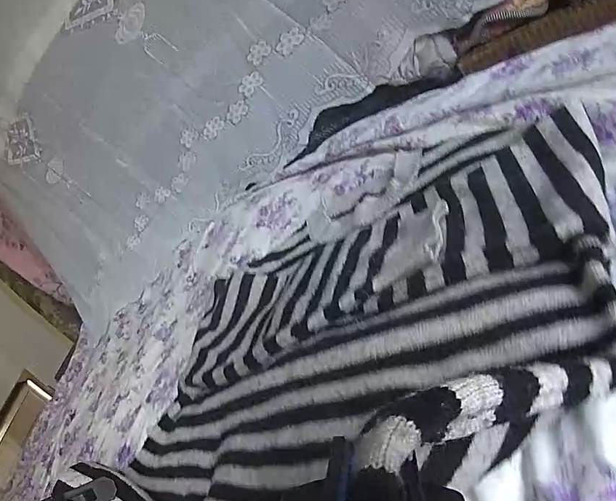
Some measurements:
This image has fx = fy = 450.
pixel column 11, row 233 depth estimate - 1478 mm.
closer to viewer pixel column 86, row 281 vs pixel column 52, row 344 - Pixel column 86, row 281.
pixel column 193, row 269 depth (from camera) - 728 mm.
est. distance pixel column 11, row 233 to pixel column 125, row 285 - 842 mm.
pixel column 574, row 295 depth value - 189 mm.
depth order pixel column 125, row 285 vs pixel column 48, row 40 - farther - Pixel column 125, row 285.
estimated 3D distance, pixel column 574, row 295 to pixel column 48, row 40 - 1036 mm.
